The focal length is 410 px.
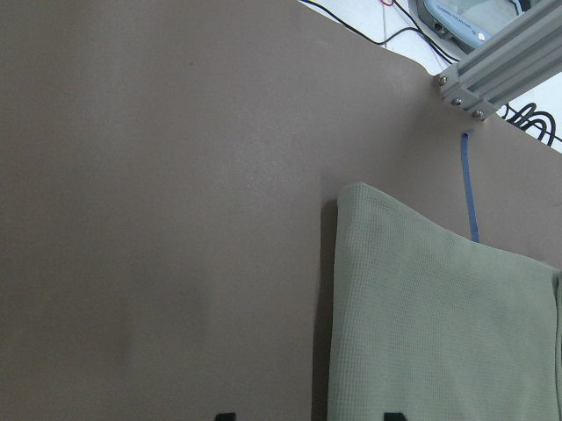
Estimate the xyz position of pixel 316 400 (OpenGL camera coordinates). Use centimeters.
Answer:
(2.0, -10.9, -23.7)

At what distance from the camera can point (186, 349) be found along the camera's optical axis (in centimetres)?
20.9

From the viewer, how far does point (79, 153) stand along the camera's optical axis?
0.710ft

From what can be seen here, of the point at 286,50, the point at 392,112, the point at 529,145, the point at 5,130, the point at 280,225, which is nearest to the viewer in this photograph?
the point at 5,130

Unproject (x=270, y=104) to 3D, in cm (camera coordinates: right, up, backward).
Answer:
(-0.8, 7.9, -29.8)

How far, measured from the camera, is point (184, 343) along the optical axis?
0.210m

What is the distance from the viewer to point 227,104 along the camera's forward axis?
27.8 cm

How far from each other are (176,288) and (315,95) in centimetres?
19.2

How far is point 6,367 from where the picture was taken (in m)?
0.170

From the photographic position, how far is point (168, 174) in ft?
0.781

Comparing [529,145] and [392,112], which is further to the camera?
[529,145]

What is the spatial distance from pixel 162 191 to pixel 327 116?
0.506 feet

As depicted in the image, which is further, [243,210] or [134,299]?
[243,210]

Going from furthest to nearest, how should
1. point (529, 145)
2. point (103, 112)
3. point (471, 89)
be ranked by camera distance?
point (529, 145)
point (471, 89)
point (103, 112)

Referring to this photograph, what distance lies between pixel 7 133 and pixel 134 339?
0.395ft

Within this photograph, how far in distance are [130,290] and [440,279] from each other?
0.234 m

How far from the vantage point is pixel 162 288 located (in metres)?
0.214

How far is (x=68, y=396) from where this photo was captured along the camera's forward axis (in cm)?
17.8

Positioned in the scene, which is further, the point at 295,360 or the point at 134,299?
the point at 295,360

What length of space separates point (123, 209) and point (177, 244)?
34mm

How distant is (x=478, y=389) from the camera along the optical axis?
303 millimetres

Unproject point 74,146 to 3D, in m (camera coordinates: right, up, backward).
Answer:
(-0.110, 0.035, -0.216)

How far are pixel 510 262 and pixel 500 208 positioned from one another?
2.29 inches
